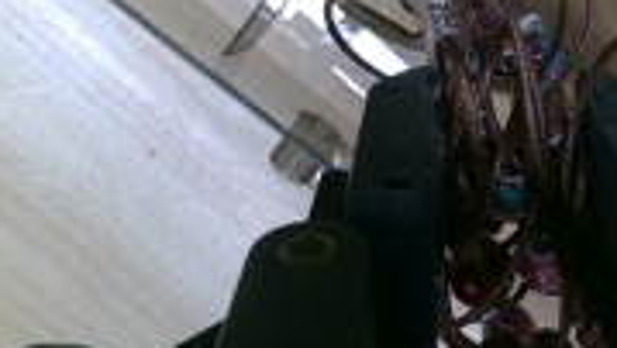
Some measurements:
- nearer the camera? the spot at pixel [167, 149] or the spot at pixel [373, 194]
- The spot at pixel [373, 194]
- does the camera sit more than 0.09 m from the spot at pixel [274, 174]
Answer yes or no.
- Yes
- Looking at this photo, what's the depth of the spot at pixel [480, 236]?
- 0.096 m
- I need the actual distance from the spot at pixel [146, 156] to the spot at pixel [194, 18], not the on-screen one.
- 0.038 m
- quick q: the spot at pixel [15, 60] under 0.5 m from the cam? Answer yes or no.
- Yes
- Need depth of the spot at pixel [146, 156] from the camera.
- 0.202 m
